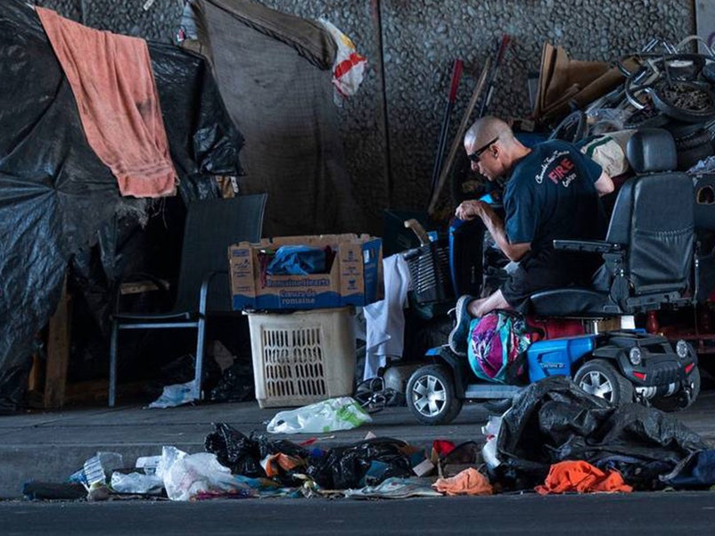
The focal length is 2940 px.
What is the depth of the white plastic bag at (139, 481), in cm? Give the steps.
Edge pixels: (109, 483), (163, 484)
Physical size ≈ 26.0 cm
Size in the image = √((163 - 109)² + (484 - 483)²) = 54 px
Distance = focal length · physical size / size in the image = 2940 · 26.0 / 54 = 1415.6 cm
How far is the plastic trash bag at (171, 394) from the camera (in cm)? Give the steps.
Edge pixels: (147, 405), (201, 394)
Physical size ≈ 37.9 cm
Size in the image = √((201 - 147)² + (405 - 394)²) = 55 px
Distance = focal length · physical size / size in the image = 2940 · 37.9 / 55 = 2025.9 cm
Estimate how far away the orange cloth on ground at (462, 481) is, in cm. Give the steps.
Edge pixels: (432, 486), (492, 485)
Physical size ≈ 26.8 cm
Size in the image = √((492 - 432)² + (486 - 485)²) = 60 px
Distance = focal length · physical size / size in the image = 2940 · 26.8 / 60 = 1313.2 cm
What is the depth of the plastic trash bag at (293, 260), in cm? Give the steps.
Edge pixels: (269, 260), (326, 261)
Physical size ≈ 36.1 cm
Size in the image = √((326 - 269)² + (261 - 260)²) = 57 px
Distance = focal length · physical size / size in the image = 2940 · 36.1 / 57 = 1862.0 cm
